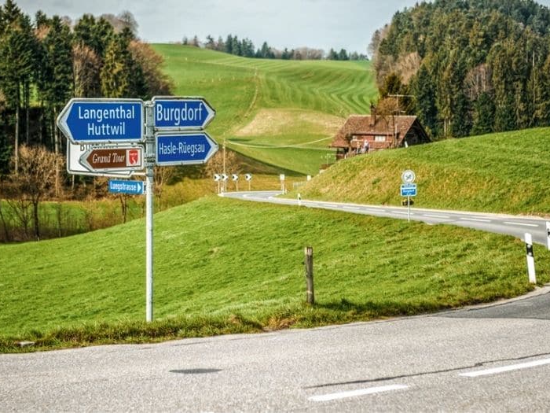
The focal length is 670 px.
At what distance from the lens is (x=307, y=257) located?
14585 mm

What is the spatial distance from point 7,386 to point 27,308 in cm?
2684

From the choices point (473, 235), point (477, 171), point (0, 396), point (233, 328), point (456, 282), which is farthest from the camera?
point (477, 171)

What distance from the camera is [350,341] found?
423 inches

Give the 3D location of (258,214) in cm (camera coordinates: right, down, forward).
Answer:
(-109, 53, 4549)

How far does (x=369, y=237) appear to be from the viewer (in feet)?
106

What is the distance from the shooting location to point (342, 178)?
223 ft

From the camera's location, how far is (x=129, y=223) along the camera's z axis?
5704 centimetres

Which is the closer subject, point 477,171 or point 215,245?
point 215,245

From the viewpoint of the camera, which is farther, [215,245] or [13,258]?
[13,258]

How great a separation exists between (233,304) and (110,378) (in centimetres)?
1412

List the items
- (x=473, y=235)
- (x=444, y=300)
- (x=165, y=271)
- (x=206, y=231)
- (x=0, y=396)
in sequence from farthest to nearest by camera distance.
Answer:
(x=206, y=231) → (x=165, y=271) → (x=473, y=235) → (x=444, y=300) → (x=0, y=396)

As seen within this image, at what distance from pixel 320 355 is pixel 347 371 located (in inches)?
43.1

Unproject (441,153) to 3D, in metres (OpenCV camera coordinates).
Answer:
(15.47, -4.88, 62.49)

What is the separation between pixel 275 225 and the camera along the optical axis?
134ft

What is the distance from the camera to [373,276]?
23.3m

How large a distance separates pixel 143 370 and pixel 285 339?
3137 millimetres

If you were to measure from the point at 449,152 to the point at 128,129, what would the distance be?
5286 cm

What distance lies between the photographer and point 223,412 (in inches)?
261

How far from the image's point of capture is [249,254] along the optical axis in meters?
35.6

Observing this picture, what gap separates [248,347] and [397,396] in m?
3.49

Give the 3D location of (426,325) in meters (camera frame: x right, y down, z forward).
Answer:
(2.75, 2.16, 12.27)

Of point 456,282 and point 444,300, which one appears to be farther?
point 456,282
